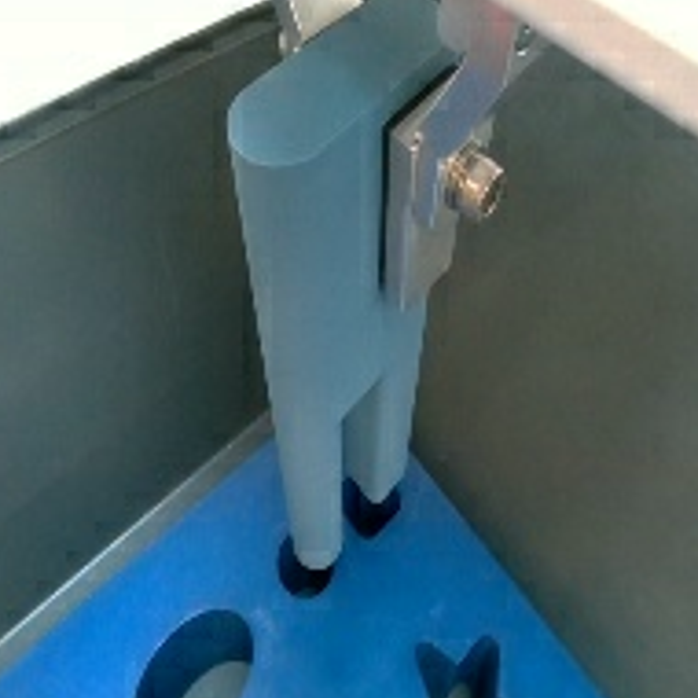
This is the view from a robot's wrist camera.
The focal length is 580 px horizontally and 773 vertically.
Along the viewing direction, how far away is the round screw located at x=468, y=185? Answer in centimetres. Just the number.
11.5
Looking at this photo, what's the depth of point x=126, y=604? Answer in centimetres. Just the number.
21.5
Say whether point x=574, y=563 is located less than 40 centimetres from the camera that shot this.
Yes
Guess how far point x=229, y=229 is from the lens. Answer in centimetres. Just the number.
26.4
